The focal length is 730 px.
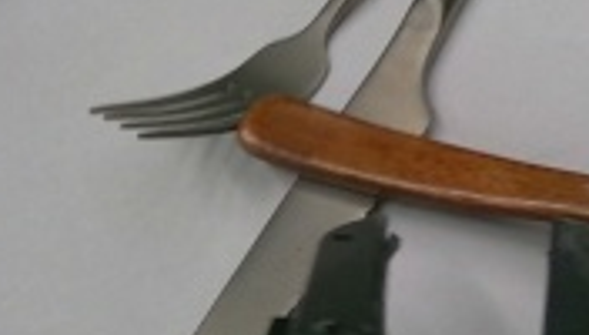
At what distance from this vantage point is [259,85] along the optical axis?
0.190 meters

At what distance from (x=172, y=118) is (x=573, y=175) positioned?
101 mm

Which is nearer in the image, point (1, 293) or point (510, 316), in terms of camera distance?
point (510, 316)

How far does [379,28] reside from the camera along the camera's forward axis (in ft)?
0.640

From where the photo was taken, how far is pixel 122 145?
0.192m

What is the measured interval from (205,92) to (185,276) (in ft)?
0.166

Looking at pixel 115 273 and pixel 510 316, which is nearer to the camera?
pixel 510 316

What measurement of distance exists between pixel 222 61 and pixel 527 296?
10.5 cm

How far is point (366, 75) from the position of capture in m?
0.181

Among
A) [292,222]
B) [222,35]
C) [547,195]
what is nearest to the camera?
[547,195]

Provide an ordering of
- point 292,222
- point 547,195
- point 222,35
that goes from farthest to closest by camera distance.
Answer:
1. point 222,35
2. point 292,222
3. point 547,195

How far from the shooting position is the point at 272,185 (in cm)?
17.2

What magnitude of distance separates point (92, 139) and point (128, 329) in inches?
2.32

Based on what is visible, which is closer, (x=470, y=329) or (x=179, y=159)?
(x=470, y=329)

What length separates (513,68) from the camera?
176 millimetres

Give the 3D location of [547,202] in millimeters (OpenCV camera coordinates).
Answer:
(48, 7, 135)

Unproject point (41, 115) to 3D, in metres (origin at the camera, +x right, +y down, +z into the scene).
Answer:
(-0.066, -0.013, 0.206)

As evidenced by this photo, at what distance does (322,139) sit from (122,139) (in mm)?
60

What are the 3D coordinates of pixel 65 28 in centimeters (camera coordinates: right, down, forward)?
(-6.6, -4.0, 22.8)

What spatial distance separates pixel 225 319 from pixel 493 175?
0.198 feet

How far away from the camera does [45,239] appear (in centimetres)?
17.9

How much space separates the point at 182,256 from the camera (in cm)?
16.6

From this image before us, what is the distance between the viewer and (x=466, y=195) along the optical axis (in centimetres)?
14.3
